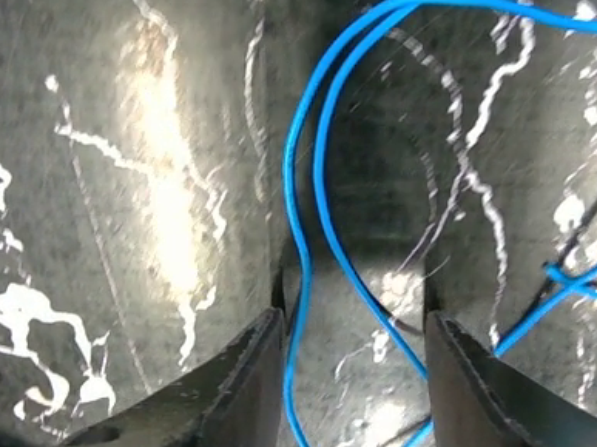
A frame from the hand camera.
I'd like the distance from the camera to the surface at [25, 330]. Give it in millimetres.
161 mm
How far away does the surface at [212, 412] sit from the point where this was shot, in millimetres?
85 mm
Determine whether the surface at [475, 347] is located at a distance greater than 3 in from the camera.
yes
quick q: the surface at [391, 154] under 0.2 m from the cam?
yes
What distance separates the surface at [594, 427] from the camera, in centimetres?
7.3 cm
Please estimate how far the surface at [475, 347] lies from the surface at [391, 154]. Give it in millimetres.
44 mm
